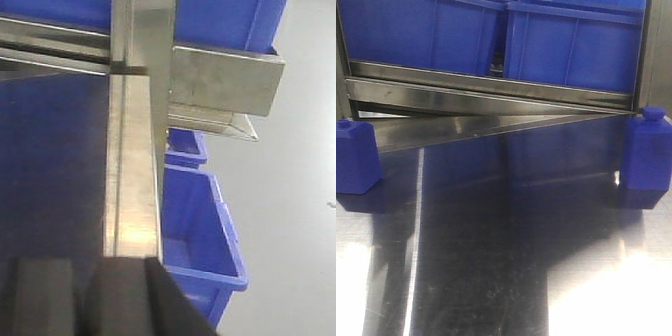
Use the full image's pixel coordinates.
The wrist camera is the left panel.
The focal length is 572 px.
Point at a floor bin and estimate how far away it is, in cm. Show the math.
Pixel: (201, 230)
Edge pixels: (178, 165), (219, 321)
Size in pixels = √((219 − 178)² + (321 − 165)²) = 161 px
Actual size ≈ 35.3 cm
Depth = focal length × actual size / size in pixels = 572 × 35.3 / 161 = 125.4 cm
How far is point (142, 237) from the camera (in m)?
0.346
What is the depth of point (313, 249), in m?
1.512
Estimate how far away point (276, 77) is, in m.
0.634
